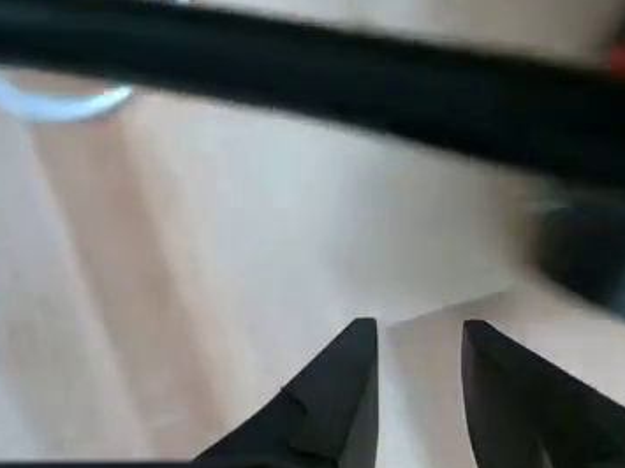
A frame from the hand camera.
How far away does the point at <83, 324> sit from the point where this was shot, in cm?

19.2 centimeters

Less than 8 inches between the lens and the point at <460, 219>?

yes

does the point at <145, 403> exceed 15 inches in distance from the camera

no

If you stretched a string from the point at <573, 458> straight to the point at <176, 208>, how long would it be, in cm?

14.5 centimeters

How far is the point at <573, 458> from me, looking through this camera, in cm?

5.7 centimeters

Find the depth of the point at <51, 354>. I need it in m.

0.196 meters

